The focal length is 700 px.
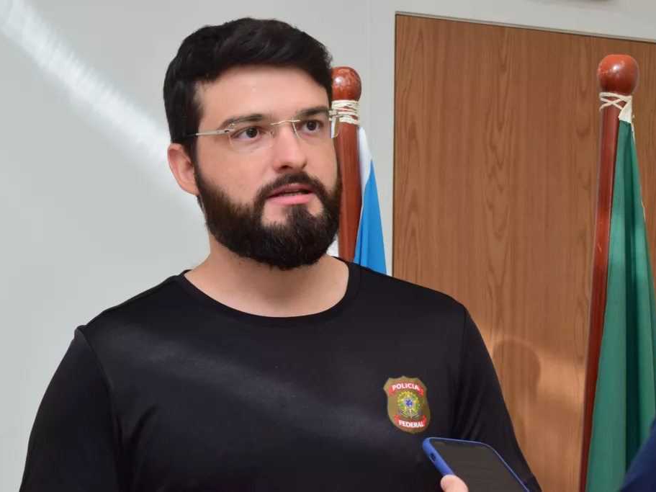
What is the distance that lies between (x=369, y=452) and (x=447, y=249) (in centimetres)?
167

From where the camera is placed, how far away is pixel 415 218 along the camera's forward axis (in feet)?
8.30

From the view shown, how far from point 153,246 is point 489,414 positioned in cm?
141

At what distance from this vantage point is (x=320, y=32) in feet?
7.82

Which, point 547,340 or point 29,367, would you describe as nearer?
point 29,367

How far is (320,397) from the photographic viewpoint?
3.23 ft

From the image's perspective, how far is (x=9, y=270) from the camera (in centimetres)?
205

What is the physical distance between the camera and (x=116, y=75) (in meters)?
2.18

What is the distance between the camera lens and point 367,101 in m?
2.44

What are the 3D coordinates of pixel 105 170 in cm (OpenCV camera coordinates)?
(-69, -23, 215)

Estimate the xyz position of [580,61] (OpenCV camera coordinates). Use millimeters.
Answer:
(973, -712, 2697)

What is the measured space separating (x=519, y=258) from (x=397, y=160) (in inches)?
24.1

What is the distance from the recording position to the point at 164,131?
2.22 m

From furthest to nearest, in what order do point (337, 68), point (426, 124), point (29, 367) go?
point (426, 124) > point (29, 367) > point (337, 68)

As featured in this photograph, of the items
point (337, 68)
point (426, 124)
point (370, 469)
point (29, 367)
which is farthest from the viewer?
point (426, 124)

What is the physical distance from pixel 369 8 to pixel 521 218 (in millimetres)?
960

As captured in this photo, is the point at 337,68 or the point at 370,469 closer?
the point at 370,469

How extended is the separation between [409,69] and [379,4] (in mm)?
249

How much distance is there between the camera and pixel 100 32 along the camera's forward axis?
2160 mm

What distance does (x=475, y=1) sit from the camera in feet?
8.44

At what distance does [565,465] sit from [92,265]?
1887 mm

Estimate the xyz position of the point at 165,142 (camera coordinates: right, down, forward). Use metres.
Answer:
(-0.52, -0.33, 2.22)

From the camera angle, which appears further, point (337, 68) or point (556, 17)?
point (556, 17)
